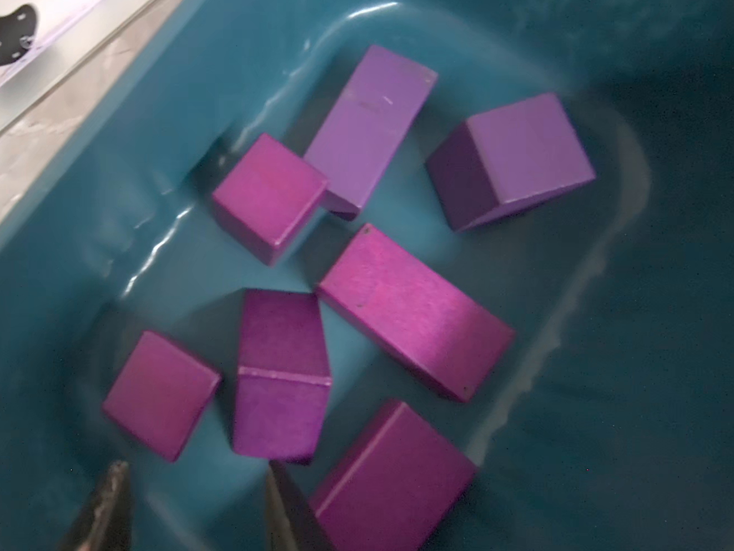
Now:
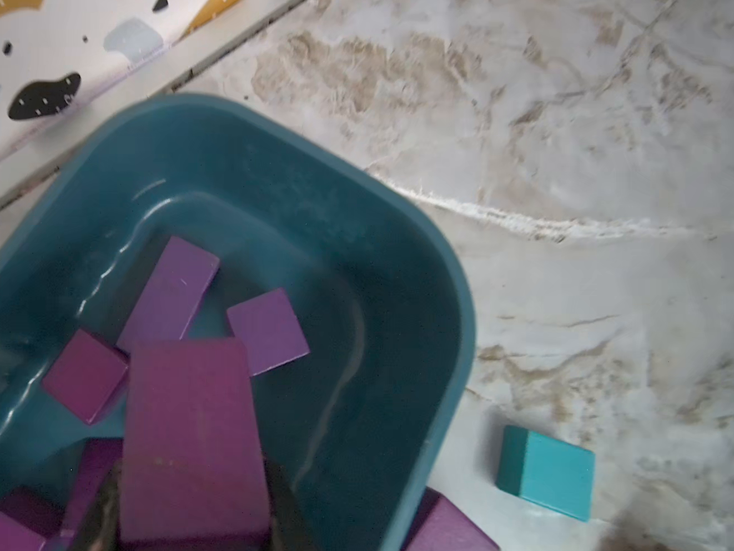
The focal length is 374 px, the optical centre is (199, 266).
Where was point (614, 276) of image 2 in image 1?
out of view
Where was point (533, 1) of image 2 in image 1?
out of view
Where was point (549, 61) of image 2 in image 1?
out of view
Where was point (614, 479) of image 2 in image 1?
out of view
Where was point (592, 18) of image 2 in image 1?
out of view
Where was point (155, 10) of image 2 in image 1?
out of view
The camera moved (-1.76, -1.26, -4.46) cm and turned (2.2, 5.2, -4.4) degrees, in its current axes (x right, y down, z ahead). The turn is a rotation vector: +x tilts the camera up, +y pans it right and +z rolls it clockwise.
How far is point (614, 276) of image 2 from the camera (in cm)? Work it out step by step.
Match in image 1: out of view, so can't triangulate
Depth ≈ 20.0 cm
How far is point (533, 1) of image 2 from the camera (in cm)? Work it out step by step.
Match in image 1: out of view, so can't triangulate
Depth ≈ 24.6 cm
